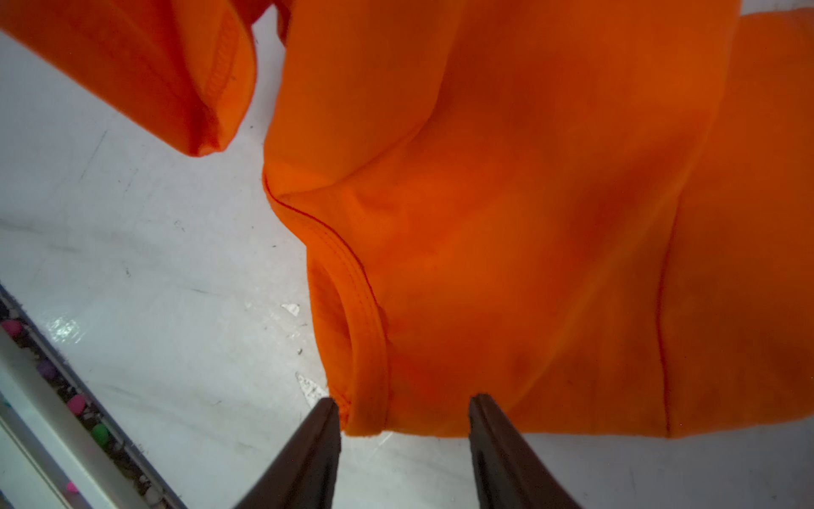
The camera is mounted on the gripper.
What's the offset between my fingertips and the cloth at (538, 175), per axis of my own frame?
Answer: The cloth at (538, 175) is 2.4 inches to the right, 2.3 inches up and 2.7 inches forward.
